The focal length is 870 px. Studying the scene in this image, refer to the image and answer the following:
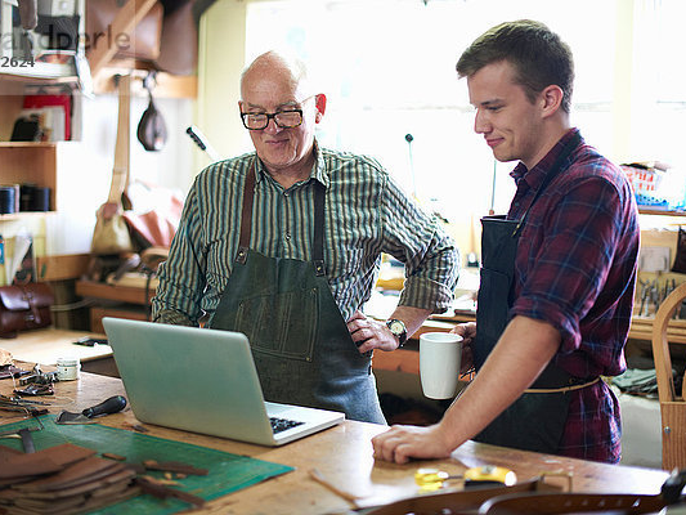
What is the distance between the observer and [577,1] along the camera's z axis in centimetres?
482

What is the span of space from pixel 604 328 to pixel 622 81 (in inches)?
122

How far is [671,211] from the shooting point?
419 centimetres

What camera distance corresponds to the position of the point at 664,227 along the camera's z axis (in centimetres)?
449

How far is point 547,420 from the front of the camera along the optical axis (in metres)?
1.97

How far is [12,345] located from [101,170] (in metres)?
1.40

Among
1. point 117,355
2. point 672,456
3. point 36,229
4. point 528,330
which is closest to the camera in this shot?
point 528,330

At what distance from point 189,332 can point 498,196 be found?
3612 mm

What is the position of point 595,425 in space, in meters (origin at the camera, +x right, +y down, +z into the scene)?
(0.57, 0.38, 1.98)

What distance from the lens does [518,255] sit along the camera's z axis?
6.46ft

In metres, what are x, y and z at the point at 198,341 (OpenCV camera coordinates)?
(-0.30, 0.17, 1.78)

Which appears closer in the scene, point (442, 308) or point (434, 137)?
point (442, 308)

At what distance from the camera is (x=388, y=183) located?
2.62m

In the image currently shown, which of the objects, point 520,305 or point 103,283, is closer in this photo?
point 520,305

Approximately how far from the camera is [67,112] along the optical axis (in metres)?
4.71

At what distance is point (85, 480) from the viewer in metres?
1.57

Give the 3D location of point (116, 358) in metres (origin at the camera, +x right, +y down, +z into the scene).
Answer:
(-0.52, 0.23, 1.99)

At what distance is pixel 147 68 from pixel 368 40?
55.2 inches

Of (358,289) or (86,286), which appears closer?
(358,289)

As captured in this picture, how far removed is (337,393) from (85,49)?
3.26 meters

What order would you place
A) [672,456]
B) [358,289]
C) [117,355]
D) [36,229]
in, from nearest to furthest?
[117,355] < [358,289] < [672,456] < [36,229]

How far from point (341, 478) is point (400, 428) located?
0.21 metres

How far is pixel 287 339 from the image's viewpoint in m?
2.38
